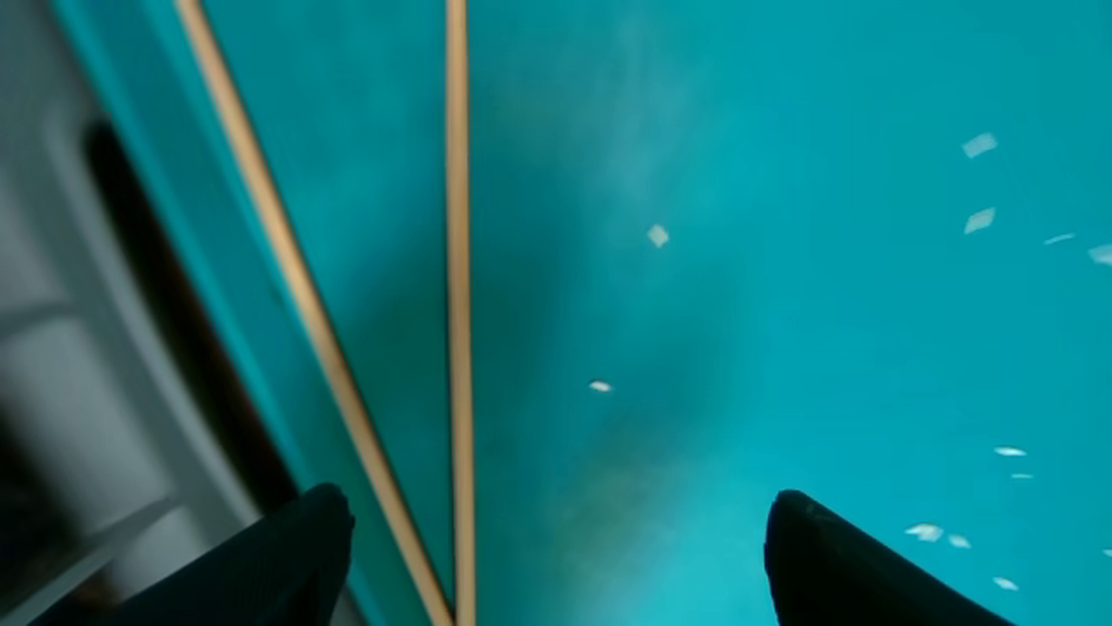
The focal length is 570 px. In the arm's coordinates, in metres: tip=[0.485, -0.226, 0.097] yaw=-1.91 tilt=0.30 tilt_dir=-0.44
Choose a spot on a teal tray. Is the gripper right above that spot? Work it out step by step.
Teal tray: pixel (784, 207)
Where the gripper would land: (547, 373)
Offset right in the picture ~ 0.075 m
Offset up in the picture ~ 0.054 m
Picture right, in the arm's axes = (cos(yaw), sin(yaw)) = (cos(-1.91), sin(-1.91)) = (-0.333, -0.943)
Picture up, in the arm's axes = (-sin(yaw), cos(yaw)) = (0.943, -0.333)
Move = offset right * picture right + offset up * picture up = 0.075 * (-0.333, -0.943) + 0.054 * (0.943, -0.333) = (0.026, -0.089) m
Target = tip + move = (0.485, -0.226) + (0.026, -0.089) = (0.511, -0.315) m
Length of the move = sqrt(0.026**2 + (-0.089)**2) = 0.093 m
Lined up (within 0.02 m)? 0.093 >= 0.02, so no
